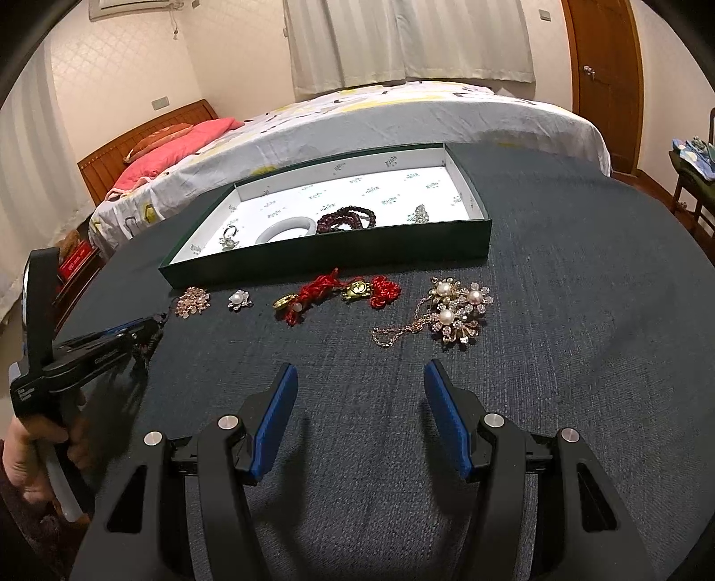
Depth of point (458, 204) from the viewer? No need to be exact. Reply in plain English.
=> The range from the camera to point (458, 204) is 0.26 meters.
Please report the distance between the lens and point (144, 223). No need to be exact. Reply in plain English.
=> Looking through the camera, point (144, 223) is about 0.77 meters away.
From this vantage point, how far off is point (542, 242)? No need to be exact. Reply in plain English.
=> Point (542, 242) appears at a camera distance of 0.20 meters.
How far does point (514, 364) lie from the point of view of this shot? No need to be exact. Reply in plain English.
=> The photo places point (514, 364) at a depth of 0.13 meters.
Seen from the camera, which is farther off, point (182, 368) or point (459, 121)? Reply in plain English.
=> In this photo, of point (182, 368) and point (459, 121), the more distant one is point (459, 121).
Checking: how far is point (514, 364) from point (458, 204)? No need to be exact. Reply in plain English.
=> The 3D distance between point (514, 364) and point (458, 204) comes to 0.18 meters.
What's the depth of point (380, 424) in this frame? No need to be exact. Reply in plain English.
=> The distance from the camera to point (380, 424) is 0.13 meters.
